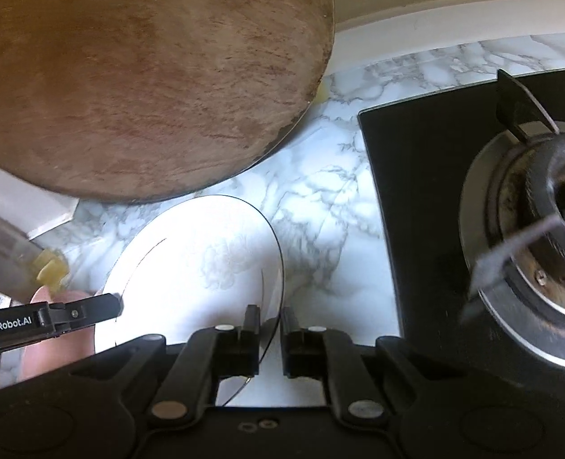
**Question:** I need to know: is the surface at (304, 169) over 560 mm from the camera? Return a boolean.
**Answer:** false

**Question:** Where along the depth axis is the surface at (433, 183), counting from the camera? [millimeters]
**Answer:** 246 mm

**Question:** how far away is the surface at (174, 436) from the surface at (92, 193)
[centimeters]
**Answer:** 36.1 cm

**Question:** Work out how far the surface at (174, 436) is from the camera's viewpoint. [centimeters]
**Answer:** 4.8 cm

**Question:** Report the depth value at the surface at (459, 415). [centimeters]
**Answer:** 5.0 cm

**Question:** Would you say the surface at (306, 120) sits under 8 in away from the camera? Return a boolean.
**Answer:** false

